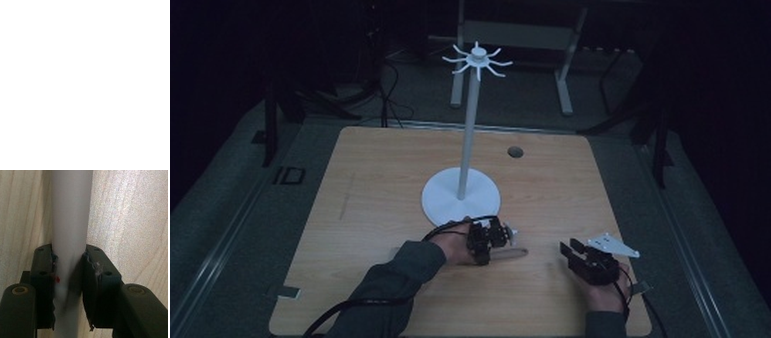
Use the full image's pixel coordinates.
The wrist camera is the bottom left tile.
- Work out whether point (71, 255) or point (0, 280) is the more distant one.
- Point (0, 280)
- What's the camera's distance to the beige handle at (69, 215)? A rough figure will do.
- About 8 centimeters
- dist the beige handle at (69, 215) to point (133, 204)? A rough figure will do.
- About 5 centimeters
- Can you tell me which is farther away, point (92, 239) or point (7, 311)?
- Point (92, 239)
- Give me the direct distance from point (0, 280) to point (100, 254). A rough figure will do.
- About 6 centimeters
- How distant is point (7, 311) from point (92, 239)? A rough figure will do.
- About 6 centimeters
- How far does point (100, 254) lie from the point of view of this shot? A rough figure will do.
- About 9 centimeters
